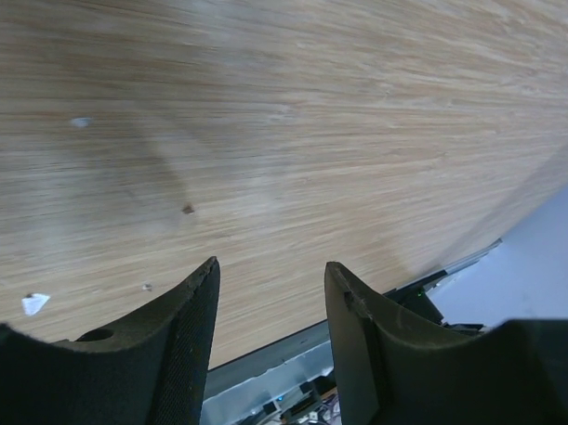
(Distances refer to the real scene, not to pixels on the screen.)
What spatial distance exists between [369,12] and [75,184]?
0.106 m

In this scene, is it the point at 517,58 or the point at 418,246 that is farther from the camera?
the point at 418,246

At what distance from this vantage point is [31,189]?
103mm

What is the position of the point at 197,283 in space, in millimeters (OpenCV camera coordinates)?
(-26, 22, 111)

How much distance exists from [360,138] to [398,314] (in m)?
0.104

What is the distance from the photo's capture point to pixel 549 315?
0.726 m

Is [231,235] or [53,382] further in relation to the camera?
[231,235]

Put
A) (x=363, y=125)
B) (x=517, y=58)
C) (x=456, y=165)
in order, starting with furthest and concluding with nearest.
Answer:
(x=456, y=165) > (x=517, y=58) > (x=363, y=125)

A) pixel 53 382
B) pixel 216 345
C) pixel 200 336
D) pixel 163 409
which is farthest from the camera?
pixel 216 345

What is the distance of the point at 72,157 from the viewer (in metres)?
0.102

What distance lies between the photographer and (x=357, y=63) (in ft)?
0.431

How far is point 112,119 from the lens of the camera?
100 mm

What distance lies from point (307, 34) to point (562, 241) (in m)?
0.783

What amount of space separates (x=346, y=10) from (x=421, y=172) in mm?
154

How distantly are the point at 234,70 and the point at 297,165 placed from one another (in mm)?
63

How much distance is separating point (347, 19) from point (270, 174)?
67 mm

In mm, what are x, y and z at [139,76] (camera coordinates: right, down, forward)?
(-37, -35, 94)

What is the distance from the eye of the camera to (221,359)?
36.1 cm

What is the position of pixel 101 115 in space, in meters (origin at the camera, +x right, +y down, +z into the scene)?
(-0.049, -0.026, 0.097)

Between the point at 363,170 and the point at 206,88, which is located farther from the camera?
the point at 363,170

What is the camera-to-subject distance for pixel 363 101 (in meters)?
0.151

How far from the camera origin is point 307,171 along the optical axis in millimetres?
170

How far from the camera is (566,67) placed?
0.229 m
